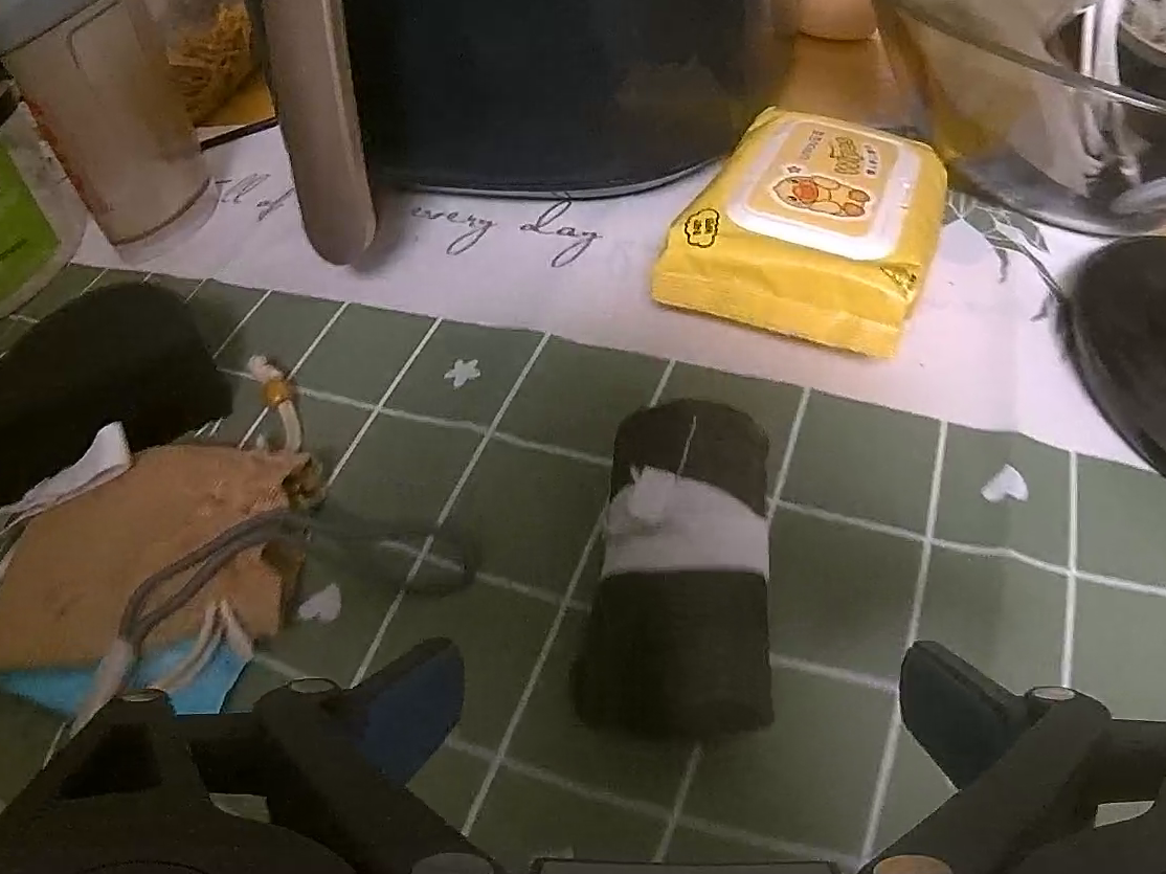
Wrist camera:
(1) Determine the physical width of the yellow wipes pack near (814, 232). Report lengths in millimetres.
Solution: About 87 mm
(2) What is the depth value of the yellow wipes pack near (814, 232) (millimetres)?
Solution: About 258 mm
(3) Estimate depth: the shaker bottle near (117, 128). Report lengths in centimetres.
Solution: About 28.4 cm
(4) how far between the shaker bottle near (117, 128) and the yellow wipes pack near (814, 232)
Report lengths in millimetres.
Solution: About 334 mm
